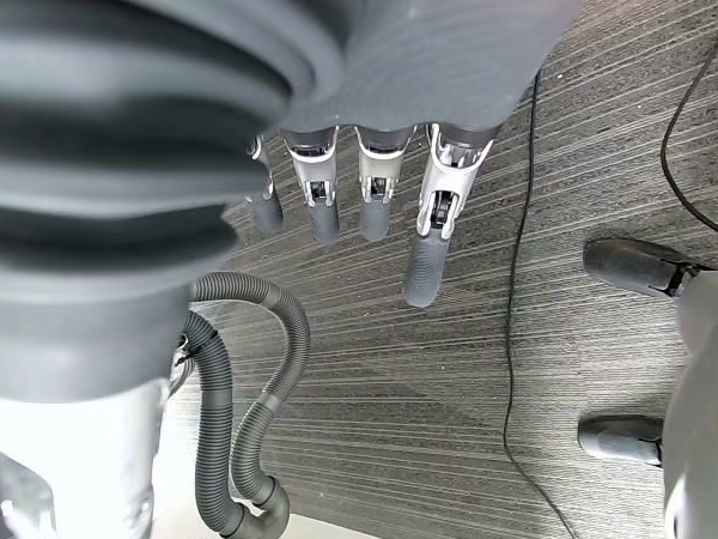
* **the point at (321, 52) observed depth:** 6 cm
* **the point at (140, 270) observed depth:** 5 cm
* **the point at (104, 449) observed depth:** 6 cm
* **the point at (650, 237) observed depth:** 52 cm
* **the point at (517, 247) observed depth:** 60 cm
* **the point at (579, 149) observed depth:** 54 cm
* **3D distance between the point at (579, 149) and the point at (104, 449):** 63 cm
